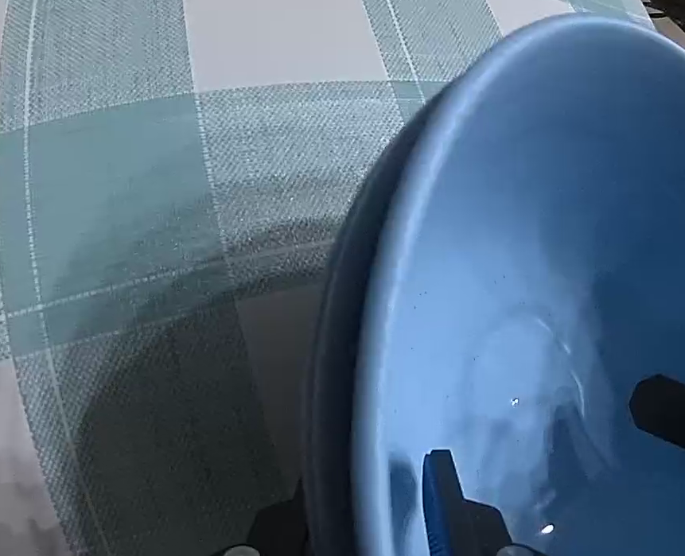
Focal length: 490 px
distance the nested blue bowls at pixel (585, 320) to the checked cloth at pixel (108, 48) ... 198 mm
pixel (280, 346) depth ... 150 mm
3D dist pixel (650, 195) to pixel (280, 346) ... 128 mm
